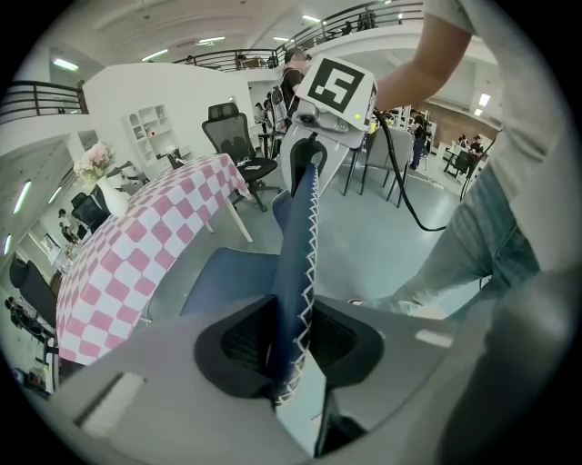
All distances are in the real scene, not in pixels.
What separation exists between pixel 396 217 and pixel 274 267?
143.9 cm

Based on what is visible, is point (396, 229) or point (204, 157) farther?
point (396, 229)

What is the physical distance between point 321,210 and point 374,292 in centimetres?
92.3

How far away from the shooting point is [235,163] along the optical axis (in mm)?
1457

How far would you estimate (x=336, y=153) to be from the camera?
0.543 feet

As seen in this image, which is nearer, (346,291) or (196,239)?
(346,291)

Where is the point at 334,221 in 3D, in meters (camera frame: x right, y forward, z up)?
(0.469, 1.284, 0.088)

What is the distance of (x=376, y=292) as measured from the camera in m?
0.779

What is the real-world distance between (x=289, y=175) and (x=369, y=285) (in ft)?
3.163

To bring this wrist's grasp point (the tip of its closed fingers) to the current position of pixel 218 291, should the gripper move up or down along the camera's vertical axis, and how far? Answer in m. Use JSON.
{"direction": "down", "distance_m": 0.191}

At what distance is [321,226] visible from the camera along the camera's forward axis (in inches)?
49.33

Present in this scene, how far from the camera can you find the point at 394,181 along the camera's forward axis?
125.0 cm

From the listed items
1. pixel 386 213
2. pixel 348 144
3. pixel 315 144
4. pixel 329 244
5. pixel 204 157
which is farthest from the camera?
pixel 386 213

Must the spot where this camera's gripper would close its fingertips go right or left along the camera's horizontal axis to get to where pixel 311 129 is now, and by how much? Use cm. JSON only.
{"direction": "right", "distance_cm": 2.8}

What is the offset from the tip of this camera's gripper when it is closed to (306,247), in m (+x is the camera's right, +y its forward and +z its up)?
(0.008, -0.009, 0.040)

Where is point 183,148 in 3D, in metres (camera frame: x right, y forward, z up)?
(-2.360, 2.425, 1.886)

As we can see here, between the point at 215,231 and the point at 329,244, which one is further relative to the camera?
the point at 215,231

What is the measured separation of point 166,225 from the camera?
446 mm

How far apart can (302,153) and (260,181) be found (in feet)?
5.921

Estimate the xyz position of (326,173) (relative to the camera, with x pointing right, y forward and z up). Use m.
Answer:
(0.057, 0.182, 0.080)

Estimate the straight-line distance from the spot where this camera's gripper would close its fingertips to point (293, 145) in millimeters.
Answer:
197

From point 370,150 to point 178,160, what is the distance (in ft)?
5.140

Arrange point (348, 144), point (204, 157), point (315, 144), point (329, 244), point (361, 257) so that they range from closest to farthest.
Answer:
1. point (348, 144)
2. point (315, 144)
3. point (204, 157)
4. point (361, 257)
5. point (329, 244)

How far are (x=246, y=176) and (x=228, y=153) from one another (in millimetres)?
478

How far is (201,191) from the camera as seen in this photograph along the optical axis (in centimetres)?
58.7

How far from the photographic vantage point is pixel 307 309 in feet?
0.250

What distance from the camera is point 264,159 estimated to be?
146.8 centimetres
